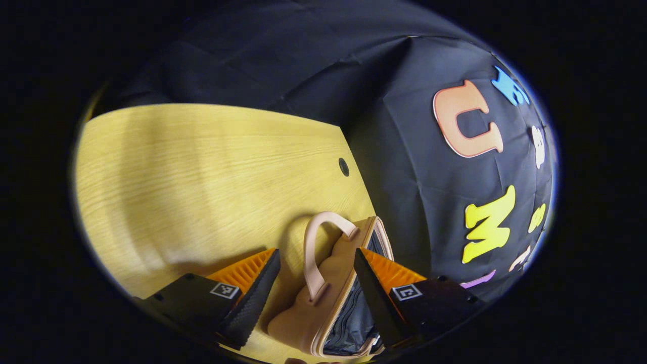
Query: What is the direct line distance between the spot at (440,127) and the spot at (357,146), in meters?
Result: 0.276
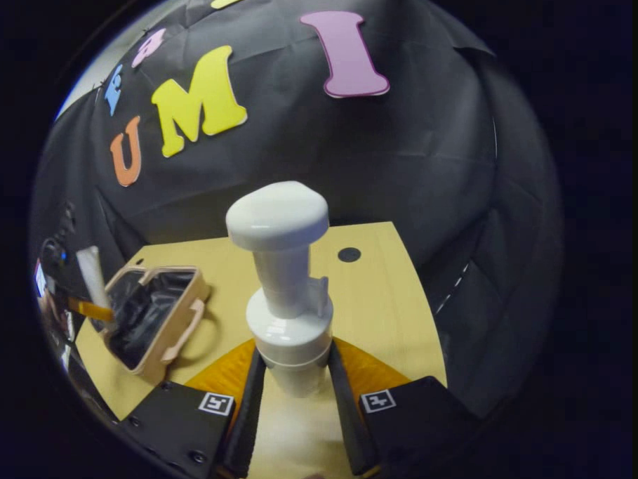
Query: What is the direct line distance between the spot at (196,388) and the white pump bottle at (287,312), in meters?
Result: 0.058
